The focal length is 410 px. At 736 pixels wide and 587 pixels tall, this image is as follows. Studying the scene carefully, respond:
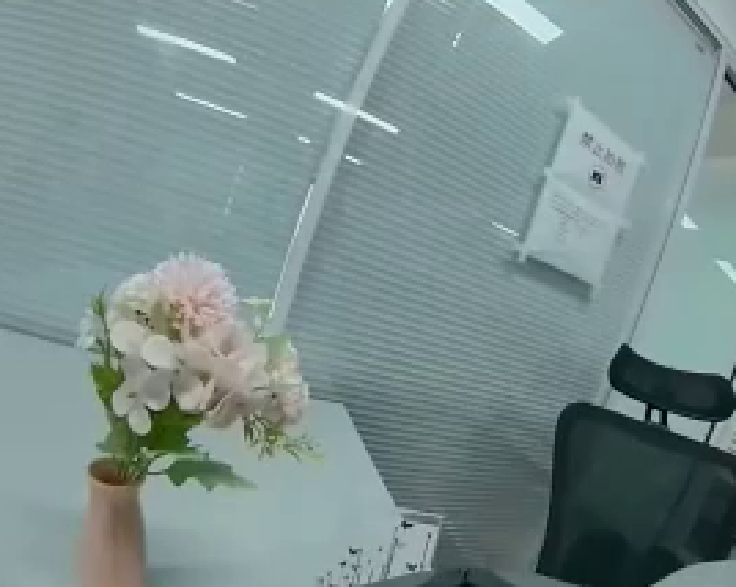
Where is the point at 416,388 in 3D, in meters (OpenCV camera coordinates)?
(0.120, 0.245, 1.056)

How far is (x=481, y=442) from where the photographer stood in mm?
1125

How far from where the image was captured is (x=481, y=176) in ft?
3.367

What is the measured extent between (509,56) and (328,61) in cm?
47.0

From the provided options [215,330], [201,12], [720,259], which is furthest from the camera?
[720,259]

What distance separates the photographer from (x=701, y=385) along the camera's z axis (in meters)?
0.820

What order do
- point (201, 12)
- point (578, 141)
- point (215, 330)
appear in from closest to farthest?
point (215, 330)
point (201, 12)
point (578, 141)

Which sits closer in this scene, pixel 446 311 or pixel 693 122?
pixel 446 311

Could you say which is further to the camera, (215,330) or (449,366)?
(449,366)

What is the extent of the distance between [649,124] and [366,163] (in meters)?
0.942

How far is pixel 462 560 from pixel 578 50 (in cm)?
163.8

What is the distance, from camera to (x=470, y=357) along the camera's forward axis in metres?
1.081

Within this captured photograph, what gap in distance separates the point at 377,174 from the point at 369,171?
2.0 centimetres

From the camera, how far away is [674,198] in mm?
1182

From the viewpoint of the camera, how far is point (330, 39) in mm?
899

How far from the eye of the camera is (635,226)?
3.796ft

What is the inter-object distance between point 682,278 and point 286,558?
5.224 feet

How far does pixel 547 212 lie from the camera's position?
1067mm

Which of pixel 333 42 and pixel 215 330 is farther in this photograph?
pixel 333 42

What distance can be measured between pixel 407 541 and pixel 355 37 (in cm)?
99.5

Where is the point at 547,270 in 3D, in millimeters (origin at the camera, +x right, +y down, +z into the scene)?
(502, -77, 1103)

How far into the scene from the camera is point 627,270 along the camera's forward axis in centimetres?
117.3

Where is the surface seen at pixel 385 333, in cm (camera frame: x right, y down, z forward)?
(4.2, 9.7, 102.0)
